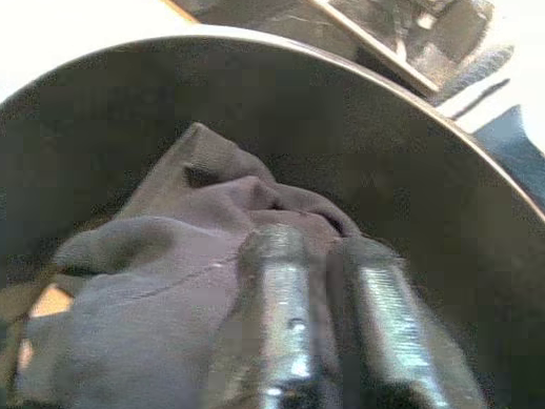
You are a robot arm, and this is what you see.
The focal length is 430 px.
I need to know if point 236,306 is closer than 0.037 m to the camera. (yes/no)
no
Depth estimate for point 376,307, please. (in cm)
Close to 6.7 cm.
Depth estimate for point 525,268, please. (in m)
0.264 m.
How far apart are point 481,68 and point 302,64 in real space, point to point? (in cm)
The distance is about 15.7 cm.
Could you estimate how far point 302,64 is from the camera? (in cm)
It's about 26.5 cm away.
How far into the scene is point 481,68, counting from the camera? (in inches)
About 12.9 in from the camera.
